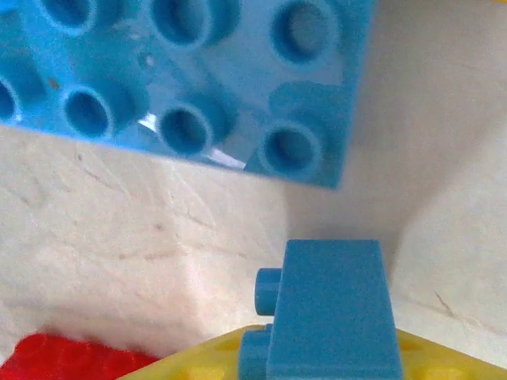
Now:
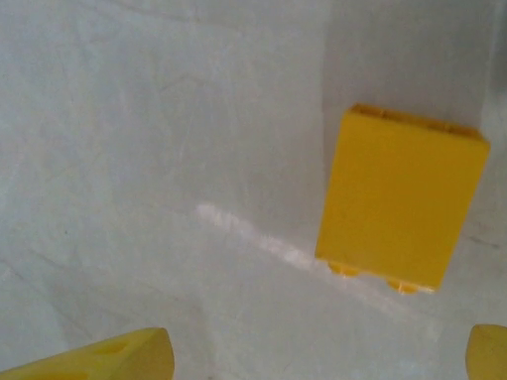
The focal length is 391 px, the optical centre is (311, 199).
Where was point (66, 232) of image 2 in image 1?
out of view
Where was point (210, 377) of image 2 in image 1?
[161, 226]
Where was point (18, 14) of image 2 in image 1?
out of view
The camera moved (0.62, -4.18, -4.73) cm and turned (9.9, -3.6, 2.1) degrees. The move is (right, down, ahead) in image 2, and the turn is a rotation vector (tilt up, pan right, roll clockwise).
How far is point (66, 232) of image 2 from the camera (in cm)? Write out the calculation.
Same point in image 1: out of view, so can't triangulate
Depth by eye ~ 13.8 cm
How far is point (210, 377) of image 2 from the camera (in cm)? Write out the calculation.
Same point in image 1: (161, 226)
Lens distortion: small
Without the rotation = (161, 226) rotated by (-9.9, 3.6, -2.1) degrees = (187, 299)
Parallax in y = 299 - 377 = -78 px
Pixels from centre = 299 - 199 = 100 px
Depth = (focal length * move down - pixels from centre * move ahead) / parallax = (391 * (-4.18) - 100 * (-4.73)) / (-78) = (-1634.38 - (-473)) / (-78) = -1161.38 / (-78) = 14.9 cm
